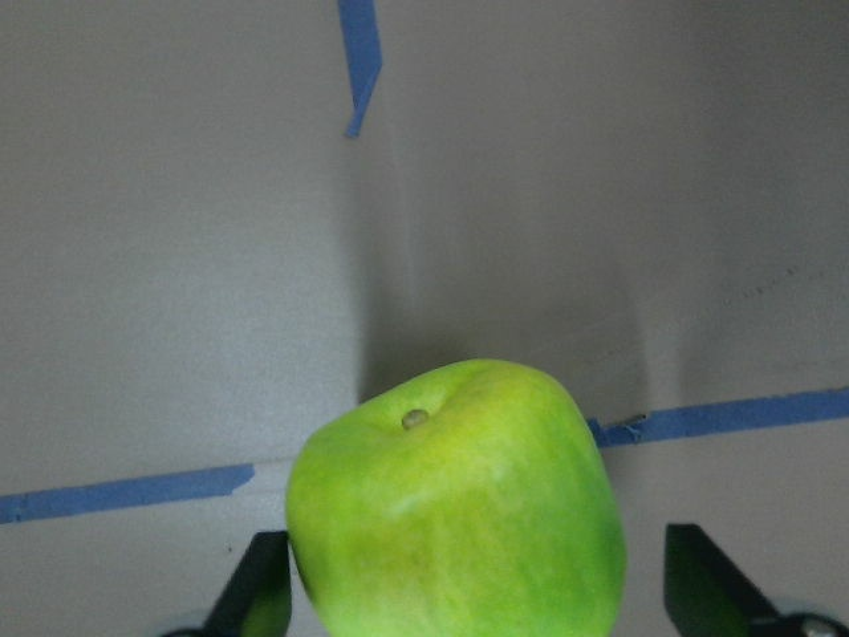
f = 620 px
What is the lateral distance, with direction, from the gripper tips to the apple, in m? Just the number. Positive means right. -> -0.006
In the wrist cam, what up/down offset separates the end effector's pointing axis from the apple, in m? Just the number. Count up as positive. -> +0.023
